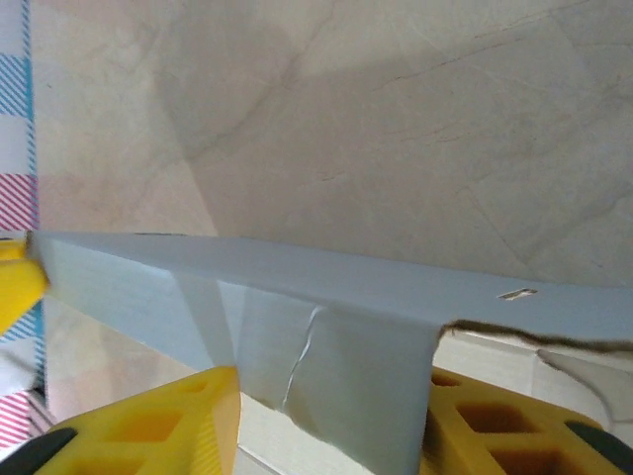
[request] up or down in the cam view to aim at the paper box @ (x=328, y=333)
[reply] Up
